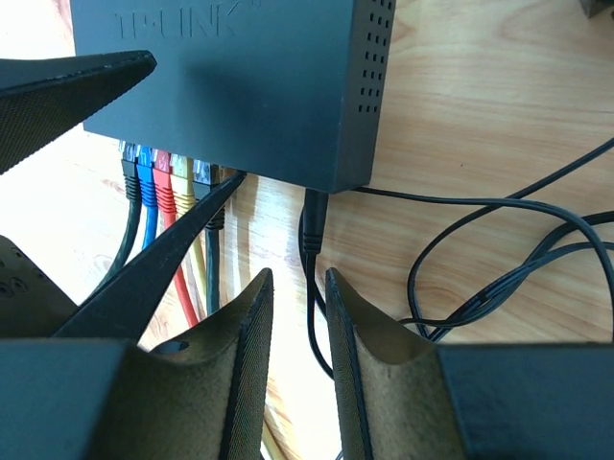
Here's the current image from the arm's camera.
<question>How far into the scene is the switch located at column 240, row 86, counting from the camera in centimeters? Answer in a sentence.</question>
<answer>The switch located at column 240, row 86 sits about 12.3 centimeters away.</answer>
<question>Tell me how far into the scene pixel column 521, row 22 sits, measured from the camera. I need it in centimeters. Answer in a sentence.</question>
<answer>The camera is 9.4 centimeters from pixel column 521, row 22.</answer>
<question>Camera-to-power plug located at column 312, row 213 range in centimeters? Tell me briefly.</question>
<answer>12.8 centimeters, roughly.</answer>
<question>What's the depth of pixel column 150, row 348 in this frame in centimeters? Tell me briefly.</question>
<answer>Roughly 26.3 centimeters from the viewpoint.</answer>
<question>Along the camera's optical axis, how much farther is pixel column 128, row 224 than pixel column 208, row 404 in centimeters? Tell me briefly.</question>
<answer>Approximately 15.2 centimeters.</answer>
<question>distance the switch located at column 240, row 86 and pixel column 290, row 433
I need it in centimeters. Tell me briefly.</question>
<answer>~16.7 centimeters</answer>
